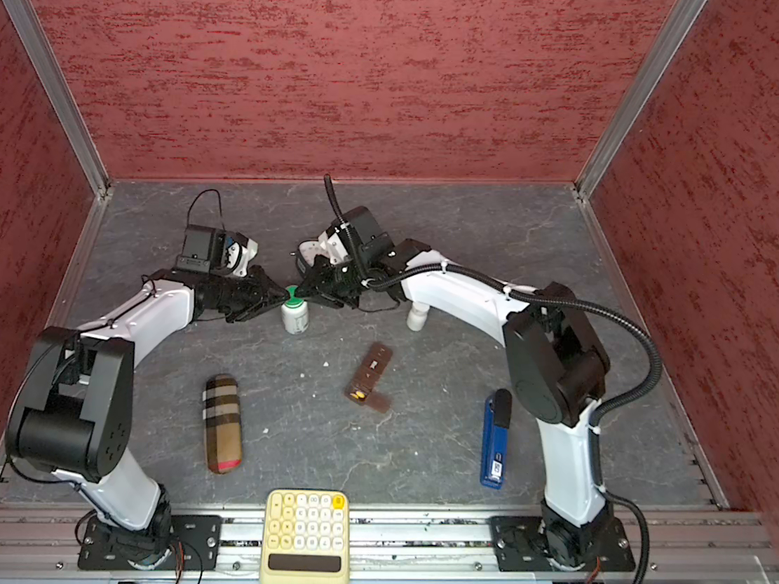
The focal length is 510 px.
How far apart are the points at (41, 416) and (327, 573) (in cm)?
47.9
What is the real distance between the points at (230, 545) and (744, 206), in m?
0.963
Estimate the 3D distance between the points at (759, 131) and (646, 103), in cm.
29.3
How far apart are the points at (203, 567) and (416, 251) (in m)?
0.551
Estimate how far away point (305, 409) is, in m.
0.893
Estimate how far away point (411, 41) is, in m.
0.976
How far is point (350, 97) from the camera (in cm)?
107.5
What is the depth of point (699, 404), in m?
0.908
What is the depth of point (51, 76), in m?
1.024
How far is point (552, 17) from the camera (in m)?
0.939
